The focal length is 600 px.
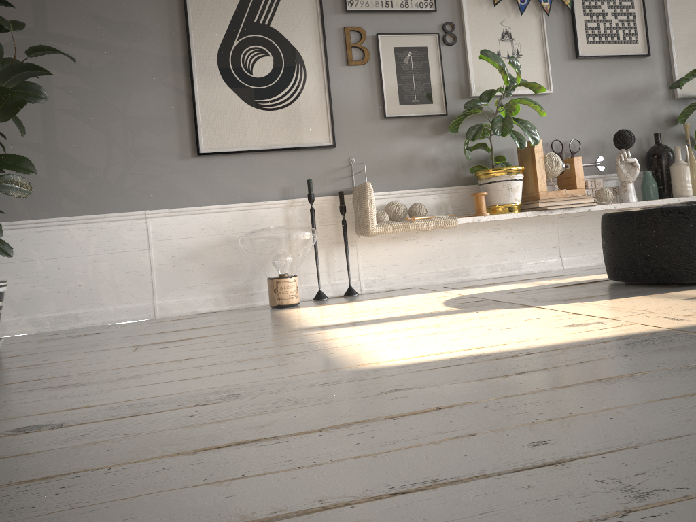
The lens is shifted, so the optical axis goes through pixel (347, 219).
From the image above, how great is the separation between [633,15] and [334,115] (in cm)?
227

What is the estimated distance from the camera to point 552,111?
4002 millimetres

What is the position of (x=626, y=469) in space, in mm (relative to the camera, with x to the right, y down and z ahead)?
(365, 327, 789)

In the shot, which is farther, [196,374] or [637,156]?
[637,156]

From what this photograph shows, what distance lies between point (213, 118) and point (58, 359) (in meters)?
1.70

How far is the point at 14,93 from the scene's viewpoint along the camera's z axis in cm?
244

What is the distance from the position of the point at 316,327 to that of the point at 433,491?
159 centimetres

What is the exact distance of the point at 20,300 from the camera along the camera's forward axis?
125 inches

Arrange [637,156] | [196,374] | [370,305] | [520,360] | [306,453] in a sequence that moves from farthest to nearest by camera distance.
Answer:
[637,156] → [370,305] → [196,374] → [520,360] → [306,453]

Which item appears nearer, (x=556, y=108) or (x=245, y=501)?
(x=245, y=501)

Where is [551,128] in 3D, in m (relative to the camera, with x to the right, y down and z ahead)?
(1.35, -0.61, 3.99)

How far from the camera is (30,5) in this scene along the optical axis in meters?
3.27

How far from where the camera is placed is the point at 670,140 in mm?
4212

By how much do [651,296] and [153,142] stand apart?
2609mm

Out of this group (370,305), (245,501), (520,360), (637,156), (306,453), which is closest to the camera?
(245,501)

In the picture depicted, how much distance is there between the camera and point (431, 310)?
251cm

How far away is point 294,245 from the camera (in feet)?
10.2

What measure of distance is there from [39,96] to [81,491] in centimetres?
236

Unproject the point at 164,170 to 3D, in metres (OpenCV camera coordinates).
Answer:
(-1.03, -0.28, 3.39)

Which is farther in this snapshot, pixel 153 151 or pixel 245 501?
pixel 153 151

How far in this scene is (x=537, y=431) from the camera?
960 mm

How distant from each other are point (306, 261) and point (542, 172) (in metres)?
1.53

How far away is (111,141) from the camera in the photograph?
10.9ft
